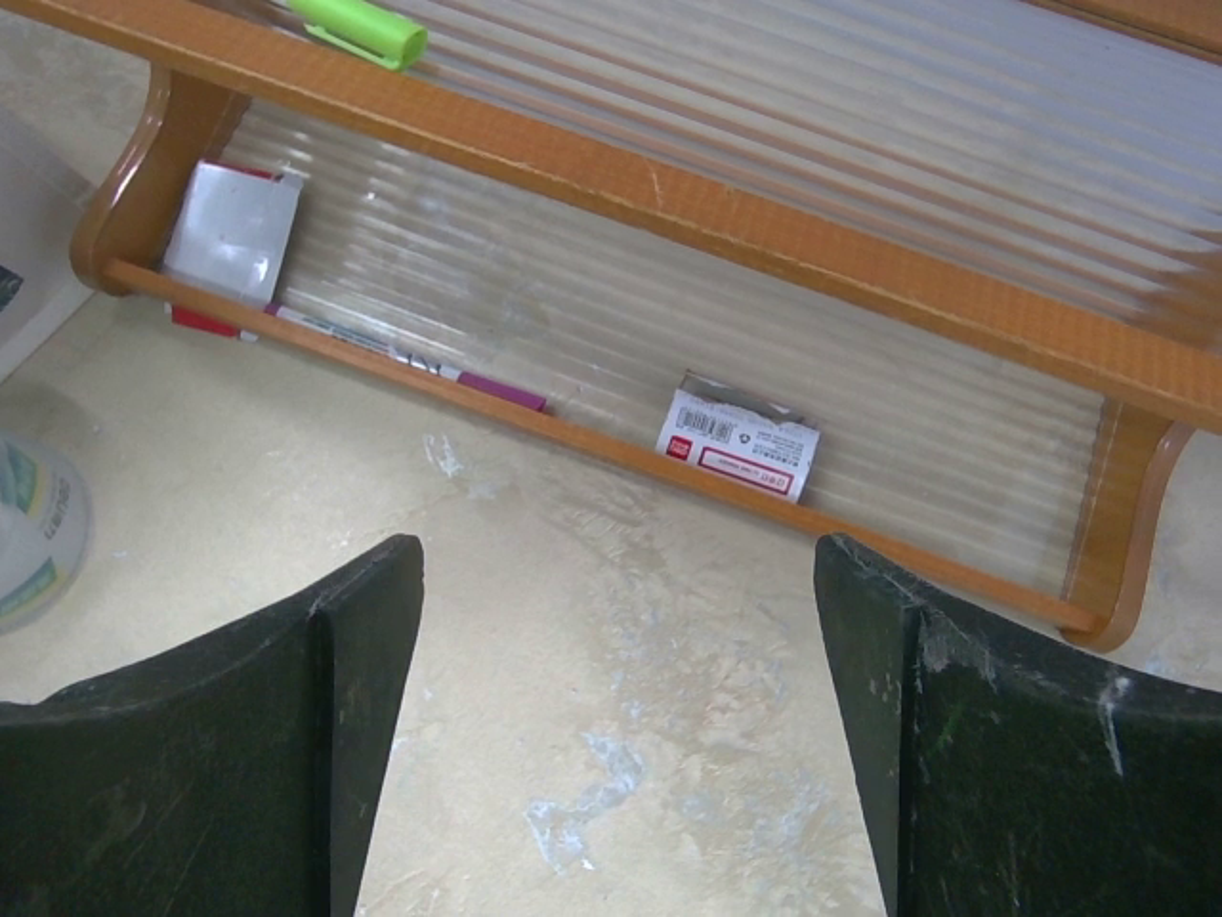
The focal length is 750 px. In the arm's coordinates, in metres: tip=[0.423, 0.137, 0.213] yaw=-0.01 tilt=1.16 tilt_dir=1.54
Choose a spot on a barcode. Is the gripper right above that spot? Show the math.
Barcode: pixel (697, 421)
Going straight down, the gripper lands at: (603, 619)
Error right in the picture ~ 0.043 m
Error up in the picture ~ 0.087 m
Picture right, in the arm's axes = (cos(yaw), sin(yaw)) = (cos(-0.01), sin(-0.01)) = (1.000, -0.010)
Picture up, in the arm's axes = (-sin(yaw), cos(yaw)) = (0.010, 1.000)
Move = error right * picture right + error up * picture up = 0.043 * (1.000, -0.010) + 0.087 * (0.010, 1.000) = (0.044, 0.087) m
Goal = tip + move = (0.423, 0.137) + (0.044, 0.087) = (0.467, 0.224) m
Length of the move = sqrt(0.044**2 + 0.087**2) = 0.097 m
Lined up (within 0.02 m)? 0.097 >= 0.02, so no
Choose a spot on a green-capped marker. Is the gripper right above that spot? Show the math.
Green-capped marker: pixel (367, 37)
Going straight down, the gripper lands at: (603, 619)
Error right in the picture ~ -0.072 m
Error up in the picture ~ 0.156 m
Picture right, in the arm's axes = (cos(yaw), sin(yaw)) = (cos(-0.01), sin(-0.01)) = (1.000, -0.010)
Picture up, in the arm's axes = (-sin(yaw), cos(yaw)) = (0.010, 1.000)
Move = error right * picture right + error up * picture up = -0.072 * (1.000, -0.010) + 0.156 * (0.010, 1.000) = (-0.070, 0.157) m
Goal = tip + move = (0.423, 0.137) + (-0.070, 0.157) = (0.353, 0.294) m
Length of the move = sqrt((-0.070)**2 + 0.157**2) = 0.172 m
Lined up (within 0.02 m)? 0.172 >= 0.02, so no
